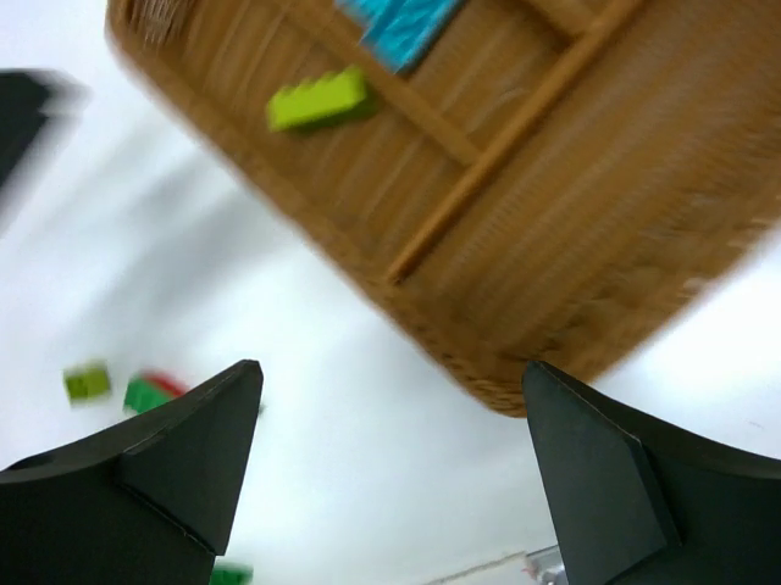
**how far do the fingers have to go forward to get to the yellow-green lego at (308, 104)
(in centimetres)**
21.8 cm

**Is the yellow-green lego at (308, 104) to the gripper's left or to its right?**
left

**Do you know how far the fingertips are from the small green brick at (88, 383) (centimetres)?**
42.7 cm

